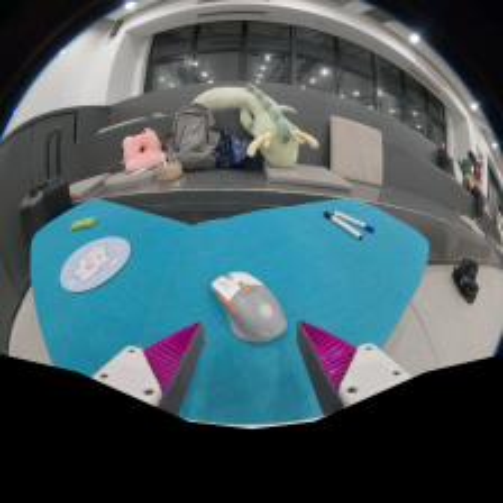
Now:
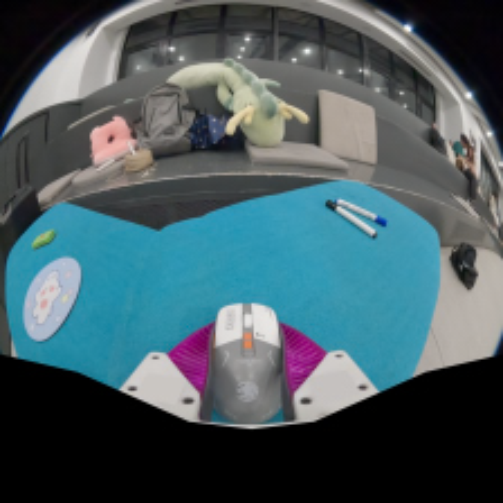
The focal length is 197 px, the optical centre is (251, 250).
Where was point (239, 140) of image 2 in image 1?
[258, 161]
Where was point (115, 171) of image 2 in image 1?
[148, 178]
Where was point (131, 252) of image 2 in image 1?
[174, 236]
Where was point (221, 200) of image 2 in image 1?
[241, 211]
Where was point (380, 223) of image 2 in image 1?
[368, 230]
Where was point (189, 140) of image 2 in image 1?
[215, 158]
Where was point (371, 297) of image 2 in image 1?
[348, 275]
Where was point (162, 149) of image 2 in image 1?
[191, 164]
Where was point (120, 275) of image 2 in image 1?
[165, 249]
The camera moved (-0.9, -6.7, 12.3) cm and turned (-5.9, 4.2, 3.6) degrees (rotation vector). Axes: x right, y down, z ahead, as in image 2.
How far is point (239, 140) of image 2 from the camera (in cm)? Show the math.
Same point in image 1: (258, 161)
Lens distortion: too large to triangulate
Depth by eye ≈ 100.5 cm
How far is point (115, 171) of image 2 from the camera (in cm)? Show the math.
Same point in image 1: (148, 178)
Lens distortion: too large to triangulate
Depth by eye ≈ 70.1 cm
